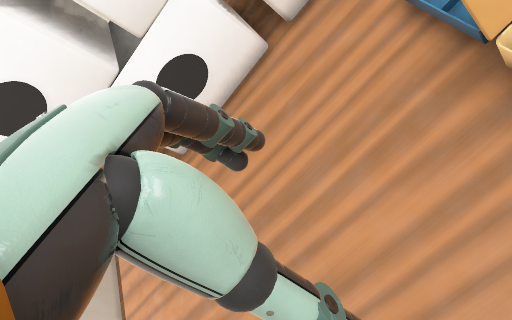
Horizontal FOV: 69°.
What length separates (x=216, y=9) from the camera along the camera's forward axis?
0.642 m

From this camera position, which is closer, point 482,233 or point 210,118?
point 210,118

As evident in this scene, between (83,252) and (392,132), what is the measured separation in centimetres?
47.1

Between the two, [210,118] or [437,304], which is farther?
[437,304]

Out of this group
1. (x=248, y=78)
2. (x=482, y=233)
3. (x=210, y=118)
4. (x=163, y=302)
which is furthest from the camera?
(x=248, y=78)

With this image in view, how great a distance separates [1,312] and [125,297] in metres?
0.830

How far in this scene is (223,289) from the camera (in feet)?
0.285

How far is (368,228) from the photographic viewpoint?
460mm

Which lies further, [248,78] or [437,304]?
[248,78]

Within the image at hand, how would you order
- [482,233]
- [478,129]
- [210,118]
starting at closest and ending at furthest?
[210,118] → [482,233] → [478,129]

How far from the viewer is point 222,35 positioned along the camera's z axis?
675mm

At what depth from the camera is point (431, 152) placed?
0.438 meters

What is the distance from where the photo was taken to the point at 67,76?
62.2cm

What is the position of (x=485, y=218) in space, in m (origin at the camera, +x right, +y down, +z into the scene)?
(0.232, 0.059, 0.377)

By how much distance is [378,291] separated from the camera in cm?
42.6

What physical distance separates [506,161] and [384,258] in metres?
0.165

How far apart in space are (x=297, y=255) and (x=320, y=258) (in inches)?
1.52

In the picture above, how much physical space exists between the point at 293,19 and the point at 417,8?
0.250 meters

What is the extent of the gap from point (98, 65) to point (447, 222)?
57.2 centimetres

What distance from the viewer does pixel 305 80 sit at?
62.8 centimetres

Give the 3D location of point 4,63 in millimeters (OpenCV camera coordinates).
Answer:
(-389, -149, 574)

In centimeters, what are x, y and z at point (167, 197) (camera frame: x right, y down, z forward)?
(-1.8, 0.8, 7.7)

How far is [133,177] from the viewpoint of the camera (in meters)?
0.077
